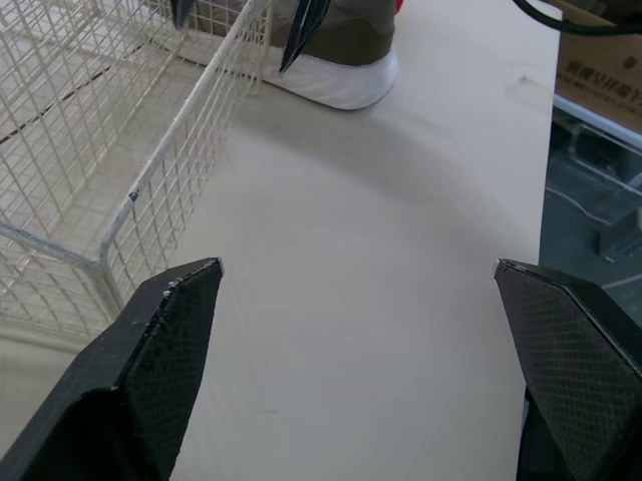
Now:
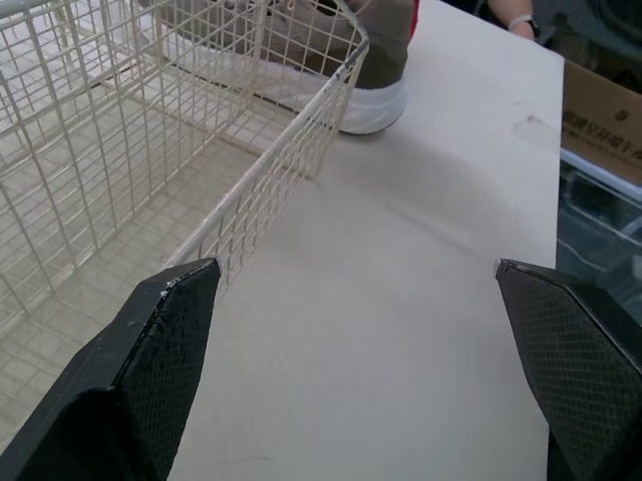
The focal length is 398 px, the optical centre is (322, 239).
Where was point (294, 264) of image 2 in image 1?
[291, 240]
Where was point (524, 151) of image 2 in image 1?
[515, 115]
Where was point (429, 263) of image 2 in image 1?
[419, 232]
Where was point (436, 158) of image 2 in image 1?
[426, 129]
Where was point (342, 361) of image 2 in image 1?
[338, 326]
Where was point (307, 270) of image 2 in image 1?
[303, 245]
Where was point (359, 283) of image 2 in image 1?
[352, 255]
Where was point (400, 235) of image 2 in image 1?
[391, 208]
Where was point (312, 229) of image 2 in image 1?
[307, 207]
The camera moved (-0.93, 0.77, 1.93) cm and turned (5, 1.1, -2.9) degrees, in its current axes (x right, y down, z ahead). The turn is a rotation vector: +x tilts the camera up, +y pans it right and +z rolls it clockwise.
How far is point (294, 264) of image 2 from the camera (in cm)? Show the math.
In image 1: (291, 240)
Lens distortion: small
With the camera's turn undone = (291, 240) rotated by (-5, -1.1, 2.9) degrees = (282, 273)
Disparity in x = 282 − 294 = -12 px
Pixels from centre = 282 − 322 = -40 px
Depth = (focal length × move right − pixels from centre × move ahead) ÷ disparity = (398 × (-0.93) − (-40) × 1.93) ÷ (-12) = (-370.14 − (-77.2)) ÷ (-12) = -292.94 ÷ (-12) = 24.4 cm
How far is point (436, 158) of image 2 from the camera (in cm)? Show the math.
In image 1: (426, 129)
Lens distortion: small
With the camera's turn undone = (426, 129) rotated by (-5, -1.1, 2.9) degrees = (420, 171)
Disparity in x = 420 − 436 = -16 px
Pixels from centre = 420 − 322 = 98 px
Depth = (focal length × move right − pixels from centre × move ahead) ÷ disparity = (398 × (-0.93) − 98 × 1.93) ÷ (-16) = (-370.14 − 189.14) ÷ (-16) = -559.28 ÷ (-16) = 35.0 cm
